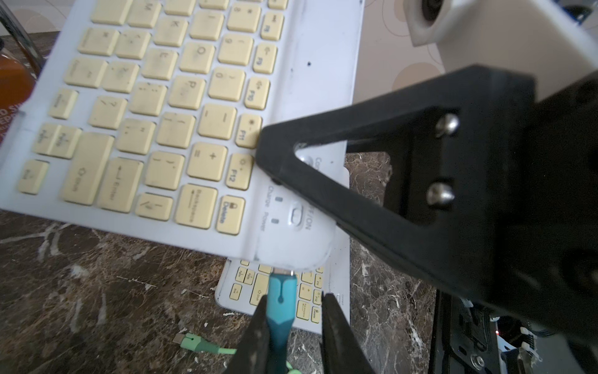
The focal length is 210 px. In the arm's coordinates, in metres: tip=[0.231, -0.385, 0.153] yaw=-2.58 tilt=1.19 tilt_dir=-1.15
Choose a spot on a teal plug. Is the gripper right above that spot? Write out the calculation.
Teal plug: pixel (282, 298)
Spot straight below the gripper: (247, 341)
Gap right in the picture ≈ -0.012 m, after correcting for the viewing angle (in raw pixels, the point is right of the landing spot)
Gap up in the picture ≈ -0.003 m
Picture right, in the arm's axes = (cos(yaw), sin(yaw)) = (cos(-2.58), sin(-2.58)) = (-0.846, -0.533)
Picture up, in the arm's axes = (-sin(yaw), cos(yaw)) = (0.533, -0.846)
Move = gap right × picture right + gap up × picture up = -0.012 × (-0.846, -0.533) + (-0.003) × (0.533, -0.846) = (0.009, 0.009) m
Target = tip + move = (0.231, -0.385) + (0.009, 0.009) = (0.240, -0.376) m
Distance to move = √(0.009² + 0.009²) = 0.013 m
Lined up (within 0.02 m)? 0.013 < 0.02, so yes
